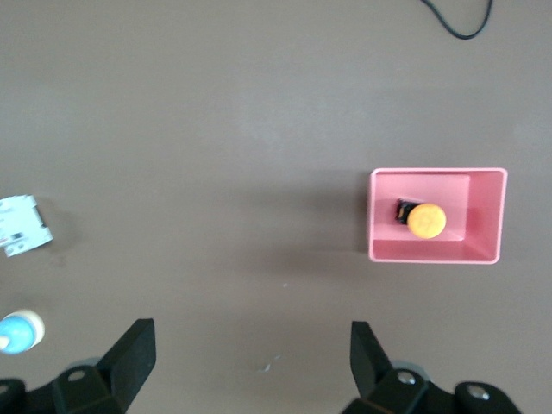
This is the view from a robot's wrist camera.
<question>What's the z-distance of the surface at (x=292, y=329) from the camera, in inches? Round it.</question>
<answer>19 in</answer>
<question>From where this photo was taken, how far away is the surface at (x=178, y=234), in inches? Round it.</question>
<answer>19 in</answer>
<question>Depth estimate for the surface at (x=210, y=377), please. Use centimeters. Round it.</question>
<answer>51 cm</answer>
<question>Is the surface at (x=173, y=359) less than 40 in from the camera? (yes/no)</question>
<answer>yes</answer>
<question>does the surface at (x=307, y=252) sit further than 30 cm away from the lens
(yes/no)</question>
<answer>yes</answer>
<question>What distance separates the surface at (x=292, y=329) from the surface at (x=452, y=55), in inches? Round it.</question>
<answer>17 in</answer>
